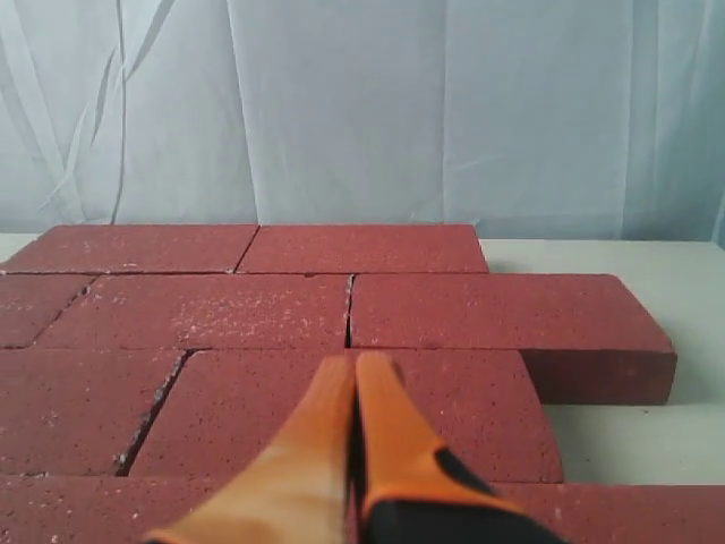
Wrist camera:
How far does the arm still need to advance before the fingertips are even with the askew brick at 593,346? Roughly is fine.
0.25m
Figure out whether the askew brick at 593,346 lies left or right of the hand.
right
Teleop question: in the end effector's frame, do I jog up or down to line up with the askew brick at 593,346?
down
